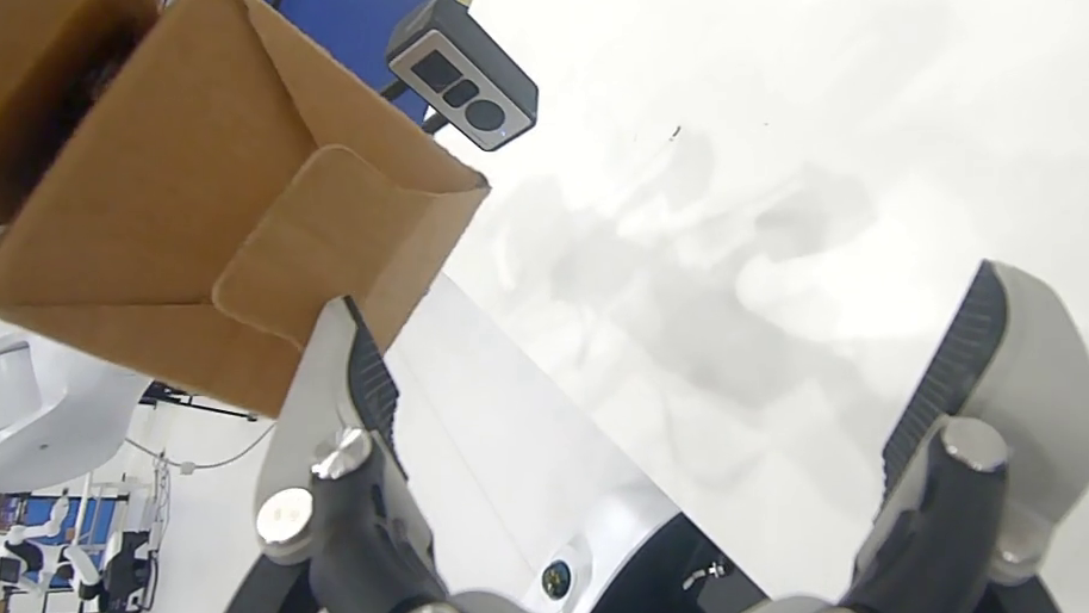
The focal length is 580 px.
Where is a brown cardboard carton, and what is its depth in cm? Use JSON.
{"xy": [238, 184], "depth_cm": 12.7}
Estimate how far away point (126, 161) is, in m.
0.113
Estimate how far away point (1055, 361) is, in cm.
7.6
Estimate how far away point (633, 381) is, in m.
0.378
